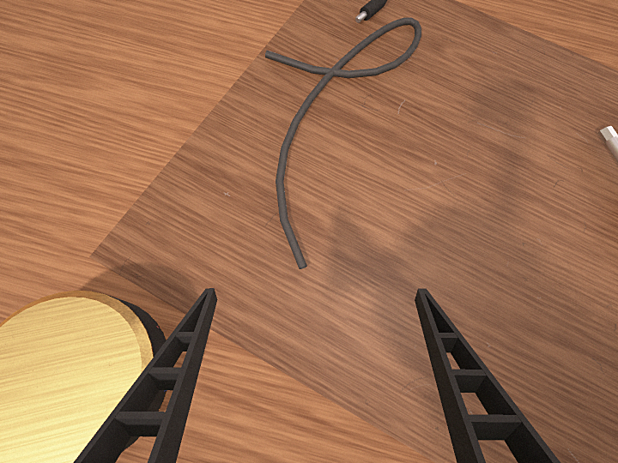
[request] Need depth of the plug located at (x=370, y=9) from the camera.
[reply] Roughly 28.8 centimetres from the viewpoint.
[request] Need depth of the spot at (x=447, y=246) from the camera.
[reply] Roughly 22.8 centimetres from the viewpoint.
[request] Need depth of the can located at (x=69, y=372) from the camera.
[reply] Roughly 15.5 centimetres from the viewpoint.
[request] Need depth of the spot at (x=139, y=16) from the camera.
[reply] Roughly 28.0 centimetres from the viewpoint.
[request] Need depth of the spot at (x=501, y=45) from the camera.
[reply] Roughly 29.9 centimetres from the viewpoint.
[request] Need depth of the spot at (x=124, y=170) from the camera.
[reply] Roughly 23.0 centimetres from the viewpoint.
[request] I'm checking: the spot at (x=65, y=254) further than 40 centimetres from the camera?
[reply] No
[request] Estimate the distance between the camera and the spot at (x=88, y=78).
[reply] It's 25.5 centimetres away.
